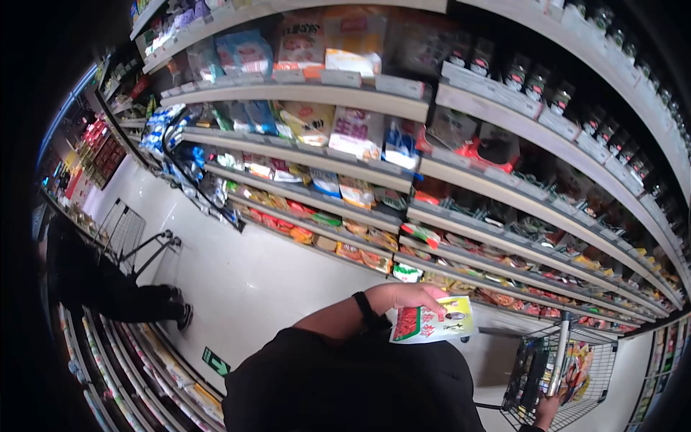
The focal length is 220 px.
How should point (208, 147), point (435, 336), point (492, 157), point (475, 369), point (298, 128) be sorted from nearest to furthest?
point (435, 336), point (492, 157), point (298, 128), point (208, 147), point (475, 369)

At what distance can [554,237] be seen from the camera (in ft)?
2.043

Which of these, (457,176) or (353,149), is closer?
(457,176)

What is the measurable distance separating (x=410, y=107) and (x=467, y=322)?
0.404 meters

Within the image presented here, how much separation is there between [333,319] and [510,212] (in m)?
0.625

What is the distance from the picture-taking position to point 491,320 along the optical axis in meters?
1.354

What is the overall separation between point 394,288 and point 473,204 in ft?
1.352

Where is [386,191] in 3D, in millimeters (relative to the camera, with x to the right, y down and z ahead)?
(57, -115, 783)

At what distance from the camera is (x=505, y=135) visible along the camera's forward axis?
45.4cm

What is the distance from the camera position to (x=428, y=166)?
0.502m

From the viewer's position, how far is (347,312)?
40.6 centimetres

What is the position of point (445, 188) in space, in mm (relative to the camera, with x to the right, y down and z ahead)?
(238, -111, 668)

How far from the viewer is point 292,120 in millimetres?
550

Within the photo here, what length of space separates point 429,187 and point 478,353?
55.07 inches

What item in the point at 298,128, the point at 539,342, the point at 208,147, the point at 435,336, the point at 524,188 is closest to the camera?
the point at 435,336

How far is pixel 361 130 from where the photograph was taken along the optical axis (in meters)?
0.565

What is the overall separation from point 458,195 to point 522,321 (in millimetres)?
1449

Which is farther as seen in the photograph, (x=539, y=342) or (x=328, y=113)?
(x=539, y=342)

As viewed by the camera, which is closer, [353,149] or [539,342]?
[353,149]

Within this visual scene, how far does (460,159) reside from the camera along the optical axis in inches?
18.52

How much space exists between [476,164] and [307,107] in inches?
18.36

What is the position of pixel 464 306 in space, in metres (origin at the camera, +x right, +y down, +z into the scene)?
(0.183, 0.161, 0.381)

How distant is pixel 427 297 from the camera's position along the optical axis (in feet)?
1.264
